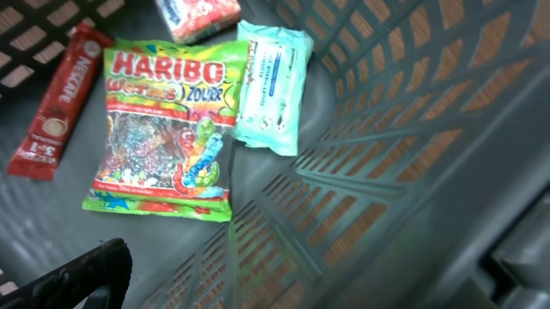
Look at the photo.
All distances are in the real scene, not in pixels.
Going straight from the point at (60,216) to the point at (200,22) covers 0.235 meters.
Relative to the camera, the point at (182,109) sits at a depth of 0.264 meters.
As the crow flies, the point at (113,113) to the point at (42,206) is 0.119 meters.
The distance between the lens and the point at (167,274) is 0.266 meters.
The point at (113,113) appears at a camera distance of 0.255 meters.
Relative to the camera, the point at (60,216) sits at a depth of 0.271 meters.
